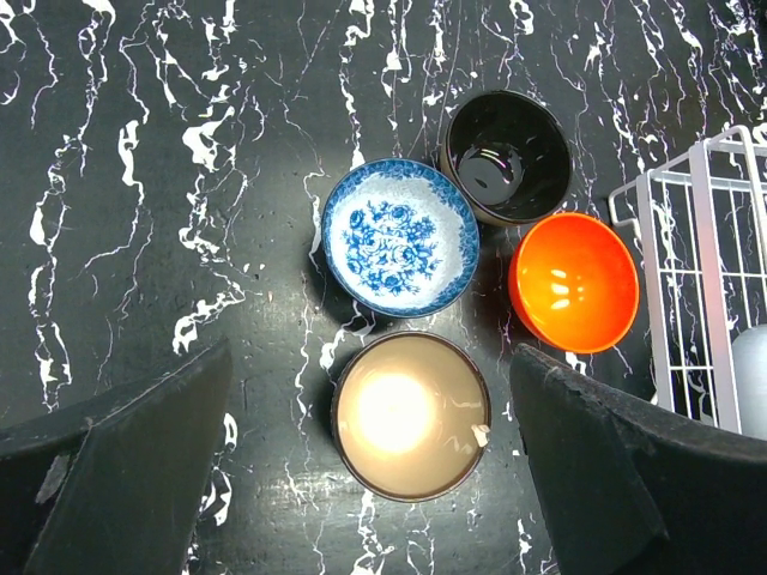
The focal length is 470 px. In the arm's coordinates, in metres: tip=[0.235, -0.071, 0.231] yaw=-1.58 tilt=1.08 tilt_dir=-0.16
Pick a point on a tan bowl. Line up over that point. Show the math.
Tan bowl: pixel (411, 401)
Where the gripper would land: (294, 367)
Gap right in the picture: about 0.090 m
Gap up in the picture: about -0.026 m
Picture right, in the arm's axes = (cos(yaw), sin(yaw)) = (cos(-1.58), sin(-1.58)) = (-0.009, -1.000)
Picture up, in the arm's axes = (-sin(yaw), cos(yaw)) = (1.000, -0.009)
Move = gap right * picture right + gap up * picture up = 0.090 * (-0.009, -1.000) + (-0.026) * (1.000, -0.009) = (-0.027, -0.090) m
New position = tip + move = (0.235, -0.071) + (-0.027, -0.090) = (0.208, -0.161) m
Distance to move = sqrt((-0.027)^2 + (-0.090)^2) = 0.094 m
Lined up before moving (within 0.02 m)? 0.094 >= 0.02, so no
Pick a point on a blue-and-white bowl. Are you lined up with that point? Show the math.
Blue-and-white bowl: pixel (400, 234)
Where the gripper would land: (294, 367)
Gap right in the picture: about 0.080 m
Gap up in the picture: about 0.108 m
Picture right, in the arm's axes = (cos(yaw), sin(yaw)) = (cos(-1.58), sin(-1.58)) = (-0.009, -1.000)
Picture up, in the arm's axes = (-sin(yaw), cos(yaw)) = (1.000, -0.009)
Move = gap right * picture right + gap up * picture up = 0.080 * (-0.009, -1.000) + 0.108 * (1.000, -0.009) = (0.107, -0.081) m
New position = tip + move = (0.235, -0.071) + (0.107, -0.081) = (0.342, -0.152) m
Distance to move = sqrt(0.107^2 + (-0.081)^2) = 0.134 m
Lined up (within 0.02 m)? 0.134 >= 0.02, so no
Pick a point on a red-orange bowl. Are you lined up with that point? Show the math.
Red-orange bowl: pixel (573, 282)
Where the gripper would land: (294, 367)
Gap right in the picture: about 0.232 m
Gap up in the picture: about 0.074 m
Picture right, in the arm's axes = (cos(yaw), sin(yaw)) = (cos(-1.58), sin(-1.58)) = (-0.009, -1.000)
Picture up, in the arm's axes = (-sin(yaw), cos(yaw)) = (1.000, -0.009)
Move = gap right * picture right + gap up * picture up = 0.232 * (-0.009, -1.000) + 0.074 * (1.000, -0.009) = (0.072, -0.233) m
New position = tip + move = (0.235, -0.071) + (0.072, -0.233) = (0.307, -0.304) m
Distance to move = sqrt(0.072^2 + (-0.233)^2) = 0.244 m
Lined up (within 0.02 m)? 0.244 >= 0.02, so no
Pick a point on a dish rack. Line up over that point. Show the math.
Dish rack: pixel (699, 218)
Where the gripper would land: (294, 367)
Gap right in the picture: about 0.289 m
Gap up in the picture: about 0.112 m
Picture right, in the arm's axes = (cos(yaw), sin(yaw)) = (cos(-1.58), sin(-1.58)) = (-0.009, -1.000)
Picture up, in the arm's axes = (-sin(yaw), cos(yaw)) = (1.000, -0.009)
Move = gap right * picture right + gap up * picture up = 0.289 * (-0.009, -1.000) + 0.112 * (1.000, -0.009) = (0.109, -0.290) m
New position = tip + move = (0.235, -0.071) + (0.109, -0.290) = (0.344, -0.361) m
Distance to move = sqrt(0.109^2 + (-0.290)^2) = 0.310 m
Lined up before moving (within 0.02 m)? 0.310 >= 0.02, so no
